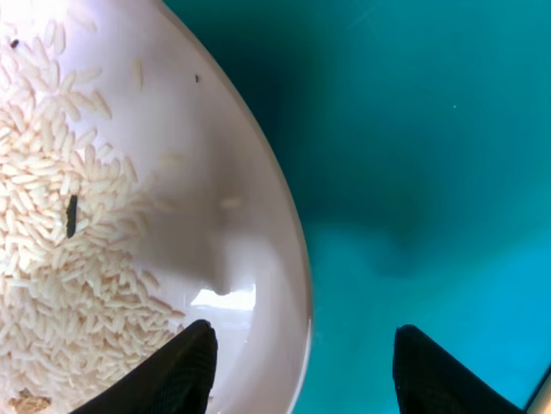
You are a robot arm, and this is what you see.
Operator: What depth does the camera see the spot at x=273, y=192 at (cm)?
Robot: about 8.9 cm
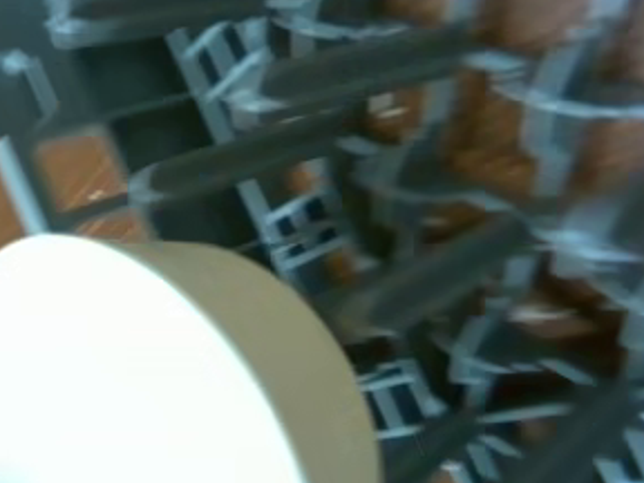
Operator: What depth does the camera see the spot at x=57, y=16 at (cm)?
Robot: about 25.6 cm
